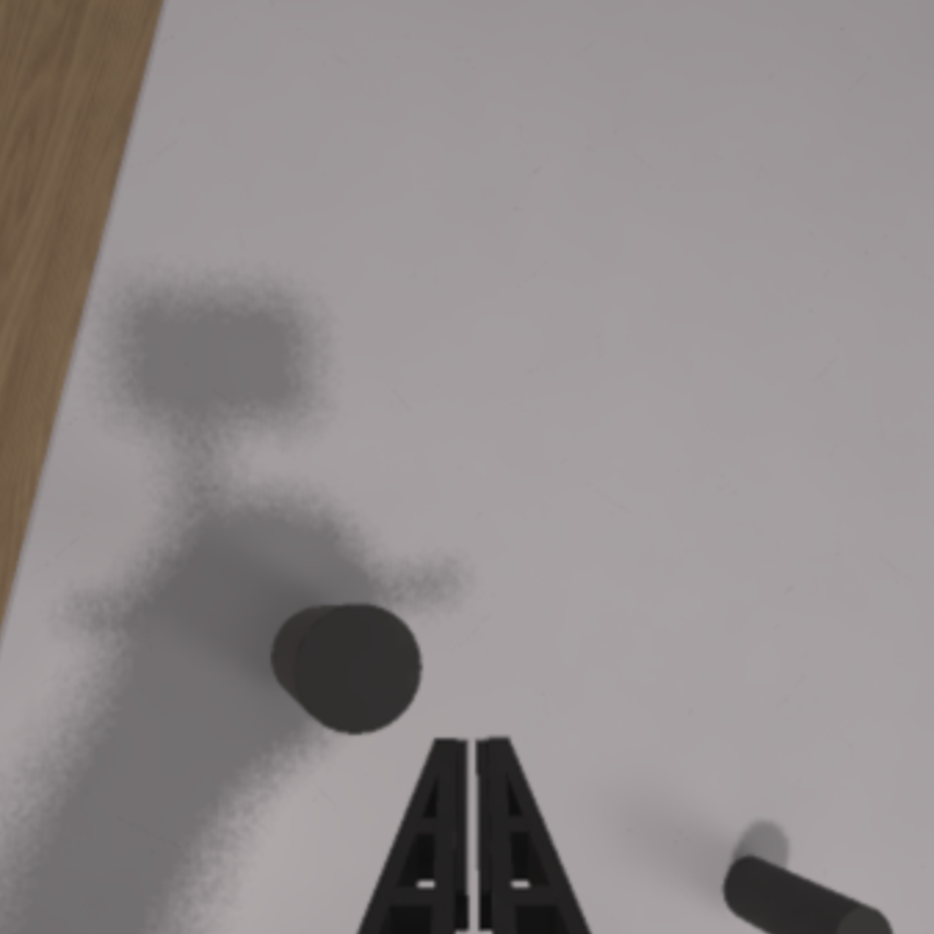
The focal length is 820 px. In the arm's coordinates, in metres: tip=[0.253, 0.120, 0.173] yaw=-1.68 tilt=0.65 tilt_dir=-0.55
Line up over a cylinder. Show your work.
Cylinder: pixel (349, 664)
Where the gripper would land if lowered straight down: (339, 685)
Gap right in the image ≈ 0.002 m
Gap up in the image ≈ 0.005 m
Image right, in the arm's axes = (cos(yaw), sin(yaw)) = (cos(-1.68), sin(-1.68)) = (-0.109, -0.994)
Image up, in the arm's axes = (-sin(yaw), cos(yaw)) = (0.994, -0.109)
Move = gap right × image right + gap up × image up = 0.002 × (-0.109, -0.994) + 0.005 × (0.994, -0.109) = (0.005, -0.003) m
New position = tip + move = (0.253, 0.120) + (0.005, -0.003) = (0.258, 0.117) m
Length of the move = √(0.005² + (-0.003)²) = 0.006 m
Lined up already (within 0.02 m)? 0.006 < 0.02, so yes
